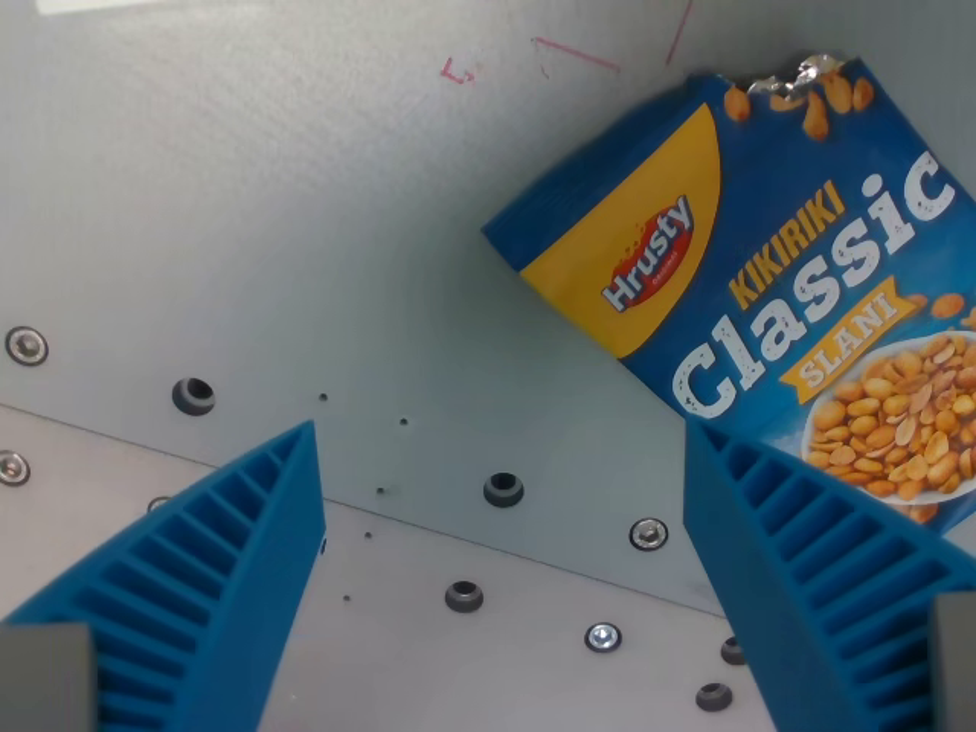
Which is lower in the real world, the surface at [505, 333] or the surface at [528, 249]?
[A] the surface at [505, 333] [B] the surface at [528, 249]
A
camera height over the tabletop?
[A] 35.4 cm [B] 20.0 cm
A
